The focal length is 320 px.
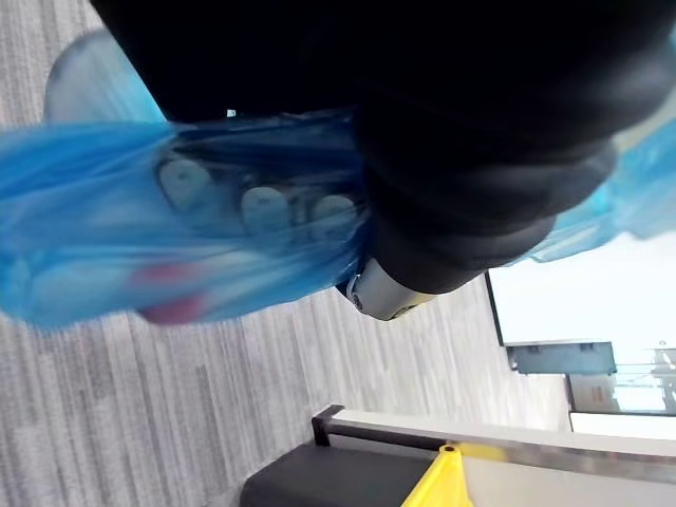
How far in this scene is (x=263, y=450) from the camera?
0.780 metres

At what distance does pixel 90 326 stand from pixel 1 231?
61.8cm

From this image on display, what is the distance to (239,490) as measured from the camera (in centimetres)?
72.9

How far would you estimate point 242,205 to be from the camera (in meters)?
0.088

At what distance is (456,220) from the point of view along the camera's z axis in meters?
0.067

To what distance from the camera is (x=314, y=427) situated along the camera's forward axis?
888 millimetres

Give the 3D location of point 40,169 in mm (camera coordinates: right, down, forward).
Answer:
(-66, -20, 68)

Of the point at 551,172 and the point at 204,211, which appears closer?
the point at 551,172

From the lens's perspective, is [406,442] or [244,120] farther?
[406,442]

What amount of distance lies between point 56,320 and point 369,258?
0.327 feet

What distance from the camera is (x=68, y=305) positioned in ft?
0.312

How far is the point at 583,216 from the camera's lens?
0.154 metres

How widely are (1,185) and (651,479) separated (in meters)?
0.815

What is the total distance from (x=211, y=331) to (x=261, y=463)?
348 millimetres

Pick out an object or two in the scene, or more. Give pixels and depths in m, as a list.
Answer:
- blue bag [126,242]: 0.088 m

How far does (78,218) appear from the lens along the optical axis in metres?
0.079

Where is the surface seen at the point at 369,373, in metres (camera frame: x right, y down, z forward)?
(0.075, 0.362, 1.046)

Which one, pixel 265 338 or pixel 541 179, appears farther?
pixel 265 338
